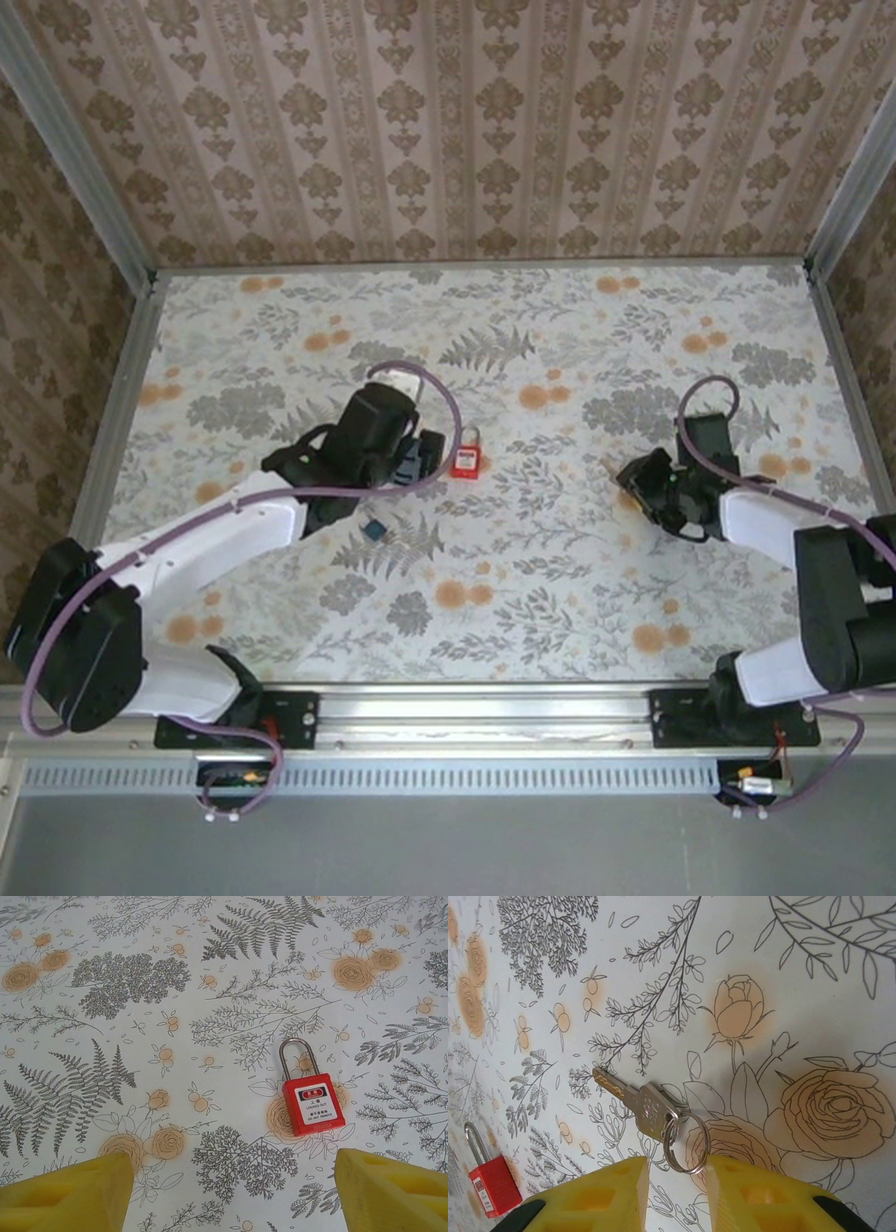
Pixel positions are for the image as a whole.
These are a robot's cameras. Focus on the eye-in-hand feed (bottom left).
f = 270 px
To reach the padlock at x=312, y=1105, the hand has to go right.
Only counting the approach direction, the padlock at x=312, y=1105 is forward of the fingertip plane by 11.4 cm.
